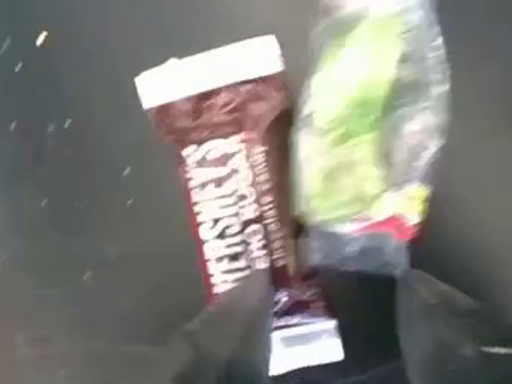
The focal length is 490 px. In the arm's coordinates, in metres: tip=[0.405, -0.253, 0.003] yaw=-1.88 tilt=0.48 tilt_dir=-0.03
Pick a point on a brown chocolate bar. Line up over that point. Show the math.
Brown chocolate bar: at (226, 191)
Going straight down, the gripper lands at: (330, 299)
Error right in the picture ≈ -0.022 m
Error up in the picture ≈ 0.023 m
Picture right, in the arm's axes = (cos(yaw), sin(yaw)) = (cos(-1.88), sin(-1.88)) = (-0.304, -0.953)
Picture up, in the arm's axes = (-sin(yaw), cos(yaw)) = (0.953, -0.304)
Move = error right × picture right + error up × picture up = -0.022 × (-0.304, -0.953) + 0.023 × (0.953, -0.304) = (0.029, 0.014) m
Target = tip + move = (0.405, -0.253) + (0.029, 0.014) = (0.434, -0.239) m
Distance to move = √(0.029² + 0.014²) = 0.032 m
Already lined up (within 0.02 m)? 0.032 ≥ 0.02, so no
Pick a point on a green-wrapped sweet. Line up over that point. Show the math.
Green-wrapped sweet: at (363, 116)
Going straight down, the gripper lands at: (330, 299)
Error right in the picture ≈ 0.007 m
Error up in the picture ≈ 0.036 m
Picture right, in the arm's axes = (cos(yaw), sin(yaw)) = (cos(-1.88), sin(-1.88)) = (-0.304, -0.953)
Picture up, in the arm's axes = (-sin(yaw), cos(yaw)) = (0.953, -0.304)
Move = error right × picture right + error up × picture up = 0.007 × (-0.304, -0.953) + 0.036 × (0.953, -0.304) = (0.032, -0.018) m
Target = tip + move = (0.405, -0.253) + (0.032, -0.018) = (0.437, -0.271) m
Distance to move = √(0.032² + (-0.018)²) = 0.037 m
Already lined up (within 0.02 m)? 0.037 ≥ 0.02, so no
